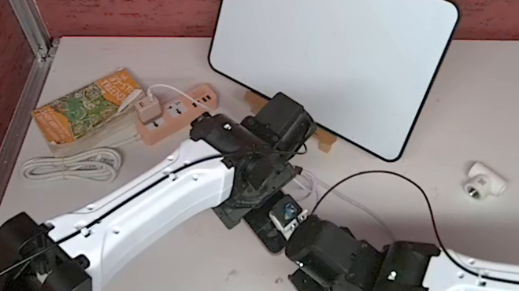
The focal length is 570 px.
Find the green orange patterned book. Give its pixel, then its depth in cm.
(103, 112), 107.6 cm
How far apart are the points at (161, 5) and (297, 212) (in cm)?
64.7
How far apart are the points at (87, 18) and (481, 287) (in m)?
0.988
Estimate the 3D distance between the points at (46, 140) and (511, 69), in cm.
93.6
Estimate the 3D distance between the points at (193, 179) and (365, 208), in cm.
50.7
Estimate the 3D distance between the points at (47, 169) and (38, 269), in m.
0.548
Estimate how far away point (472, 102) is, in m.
1.142
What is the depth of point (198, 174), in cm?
55.2
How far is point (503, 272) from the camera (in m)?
0.529
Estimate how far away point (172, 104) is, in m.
1.085
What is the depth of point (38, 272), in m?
0.505
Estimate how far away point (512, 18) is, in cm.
121.8
